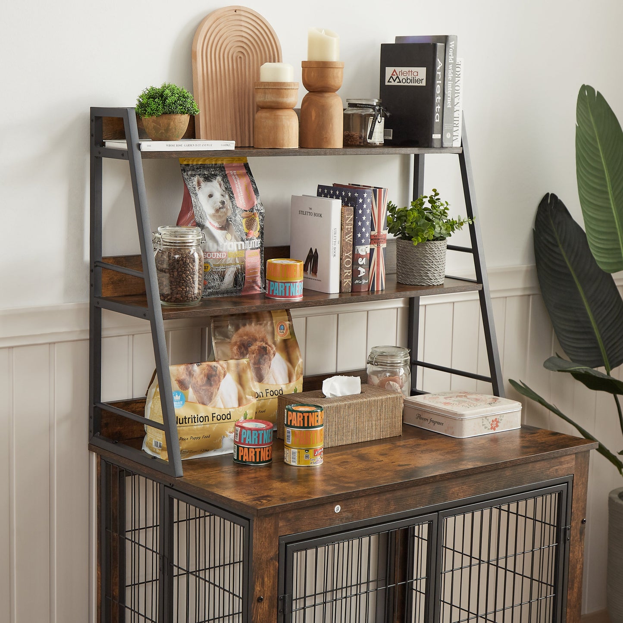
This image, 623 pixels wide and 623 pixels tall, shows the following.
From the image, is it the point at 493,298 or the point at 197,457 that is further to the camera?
the point at 493,298

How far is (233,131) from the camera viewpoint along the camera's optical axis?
13.7 feet

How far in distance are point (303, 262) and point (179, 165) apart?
422mm

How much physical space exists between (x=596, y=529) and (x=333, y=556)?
1527mm

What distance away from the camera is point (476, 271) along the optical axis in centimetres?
476

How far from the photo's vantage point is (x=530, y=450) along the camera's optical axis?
4.14m

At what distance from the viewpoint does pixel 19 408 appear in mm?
3939

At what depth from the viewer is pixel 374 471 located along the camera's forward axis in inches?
148

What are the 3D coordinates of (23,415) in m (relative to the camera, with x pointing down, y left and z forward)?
(0.24, 0.68, 3.95)

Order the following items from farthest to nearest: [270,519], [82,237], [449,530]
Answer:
[449,530]
[82,237]
[270,519]

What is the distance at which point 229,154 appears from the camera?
12.6ft

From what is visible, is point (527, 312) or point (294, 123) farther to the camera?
point (527, 312)

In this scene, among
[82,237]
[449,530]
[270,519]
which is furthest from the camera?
[449,530]

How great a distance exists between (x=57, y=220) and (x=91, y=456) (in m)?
0.63

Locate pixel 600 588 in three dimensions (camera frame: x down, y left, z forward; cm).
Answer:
(102, -107, 620)

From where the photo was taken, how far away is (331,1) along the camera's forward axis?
4.55 metres

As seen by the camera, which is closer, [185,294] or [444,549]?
[185,294]

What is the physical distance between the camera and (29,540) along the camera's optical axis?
4.05 metres

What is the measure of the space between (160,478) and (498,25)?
83.8 inches

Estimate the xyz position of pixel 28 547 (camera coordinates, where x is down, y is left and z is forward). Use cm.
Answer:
(57, 68, 405)

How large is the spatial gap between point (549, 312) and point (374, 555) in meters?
1.00

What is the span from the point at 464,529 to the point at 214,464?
4.86 ft

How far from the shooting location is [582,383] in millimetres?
5909
